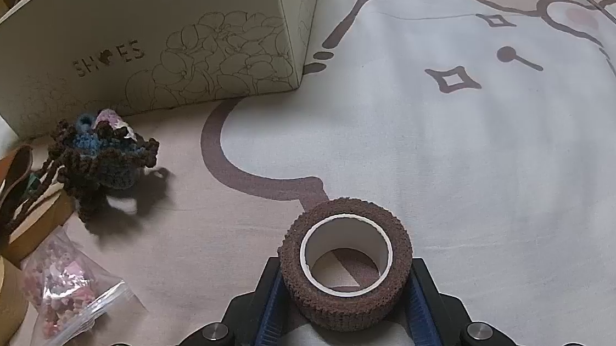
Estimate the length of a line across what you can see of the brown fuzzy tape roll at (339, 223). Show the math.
Real span ≈ 4.2 cm
Edges: (284, 238), (402, 289)
Apparent span = sqrt((402 - 284)^2 + (289 - 238)^2) = 129 px
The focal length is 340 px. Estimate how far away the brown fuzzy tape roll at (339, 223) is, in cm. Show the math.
Distance from the camera = focal length * real span / apparent span = 340 * 4.2 / 129 = 11.1 cm
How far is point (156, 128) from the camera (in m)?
0.183
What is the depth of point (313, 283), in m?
0.099
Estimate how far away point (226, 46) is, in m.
0.167
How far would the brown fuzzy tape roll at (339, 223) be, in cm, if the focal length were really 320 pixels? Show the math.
Distance from the camera = focal length * real span / apparent span = 320 * 4.2 / 129 = 10.4 cm
